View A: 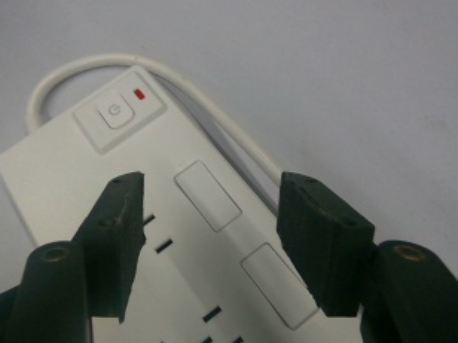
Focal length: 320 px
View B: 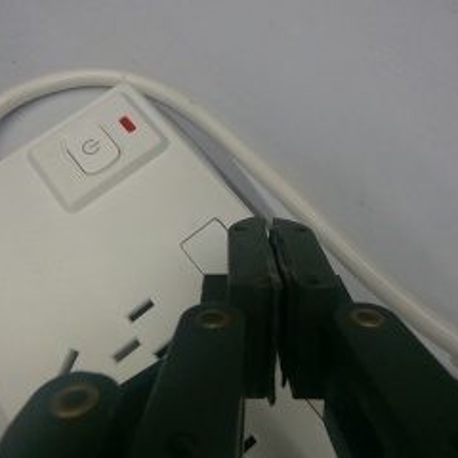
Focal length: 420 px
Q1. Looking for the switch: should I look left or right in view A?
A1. left

